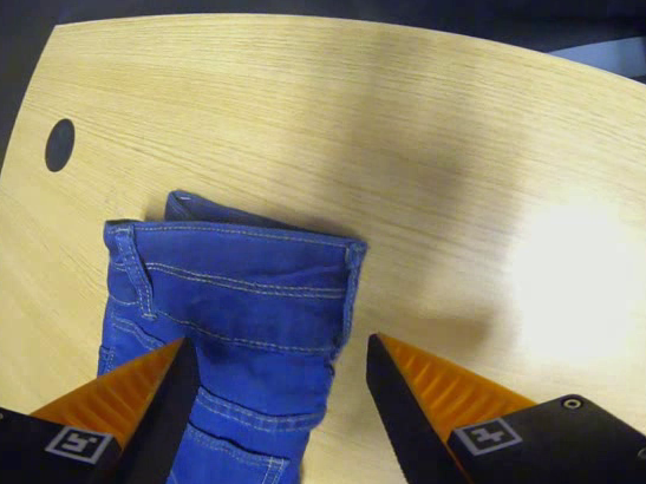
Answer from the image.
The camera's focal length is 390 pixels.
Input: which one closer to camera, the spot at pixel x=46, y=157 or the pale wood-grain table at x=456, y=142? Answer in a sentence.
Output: I'd say the pale wood-grain table at x=456, y=142.
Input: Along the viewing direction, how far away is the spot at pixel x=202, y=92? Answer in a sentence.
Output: It's roughly 21.0 centimeters from the lens.
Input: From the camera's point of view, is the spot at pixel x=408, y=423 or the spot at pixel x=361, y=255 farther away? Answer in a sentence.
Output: The spot at pixel x=361, y=255 is deeper.
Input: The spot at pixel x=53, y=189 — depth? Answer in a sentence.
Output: I'd estimate 26.4 centimeters.
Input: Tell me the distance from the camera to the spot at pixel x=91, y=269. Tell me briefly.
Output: 24.3 centimeters.
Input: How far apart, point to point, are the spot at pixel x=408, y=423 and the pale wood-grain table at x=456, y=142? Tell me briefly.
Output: Around 13.3 centimeters, point to point.
